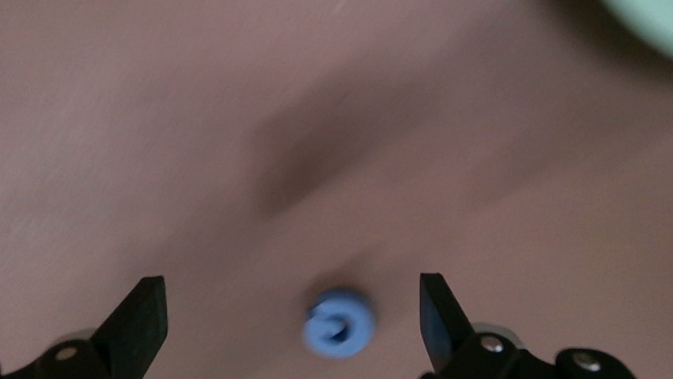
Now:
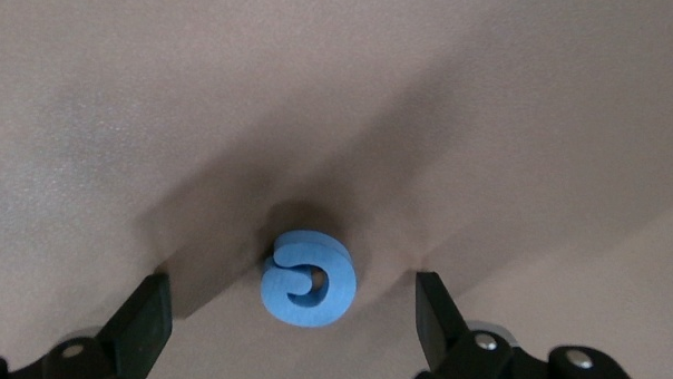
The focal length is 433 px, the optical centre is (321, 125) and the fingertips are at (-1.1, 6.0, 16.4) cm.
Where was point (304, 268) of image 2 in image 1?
[334, 319]
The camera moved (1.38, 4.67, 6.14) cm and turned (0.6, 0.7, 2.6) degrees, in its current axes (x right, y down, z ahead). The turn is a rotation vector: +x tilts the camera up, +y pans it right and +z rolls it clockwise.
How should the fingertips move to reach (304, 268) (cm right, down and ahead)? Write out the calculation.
In image 1: (334, 319)
Lens distortion: small
With the camera's turn undone = (334, 319) rotated by (-0.6, -0.7, -2.6) degrees = (338, 324)
Shift in y = 324 - 268 = 56 px
Pixels from centre = 324 - 125 = 199 px
Depth = (focal length * move down - pixels from centre * move ahead) / shift = (433 * 4.67 - 199 * 6.14) / 56 = (2022.11 - 1221.86) / 56 = 800.25 / 56 = 14.3 cm
Right of the camera = (x - centre x) * depth / focal length = (304 - 321) * 14.3 / 433 = -0.6 cm
Down from the camera = (y - centre y) * depth / focal length = (268 - 125) * 14.3 / 433 = 4.7 cm
From the fingertips = (right, down, depth) - fingertips = (-0.6, 4.7, 14.3) - (-1.1, 6.0, 16.4) = (0.5, -1.3, -2.1) cm
Would closing now pinch that exact spot? maybe
